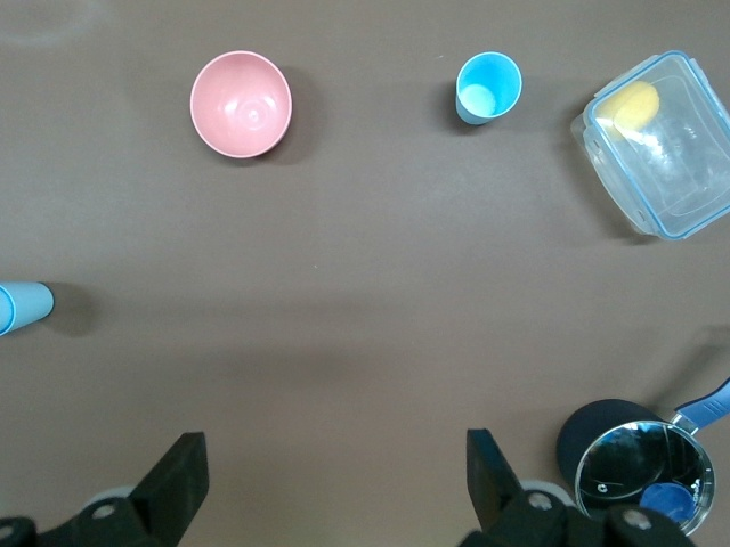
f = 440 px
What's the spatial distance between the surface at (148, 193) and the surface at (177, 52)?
~203 mm

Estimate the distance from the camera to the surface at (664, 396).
~624 mm

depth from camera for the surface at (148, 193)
~642 mm

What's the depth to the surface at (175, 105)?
~627 mm

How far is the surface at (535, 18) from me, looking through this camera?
~584 mm

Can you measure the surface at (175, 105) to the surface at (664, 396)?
~813 mm

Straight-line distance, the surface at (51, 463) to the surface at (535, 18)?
~977 mm

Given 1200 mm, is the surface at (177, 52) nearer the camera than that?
yes

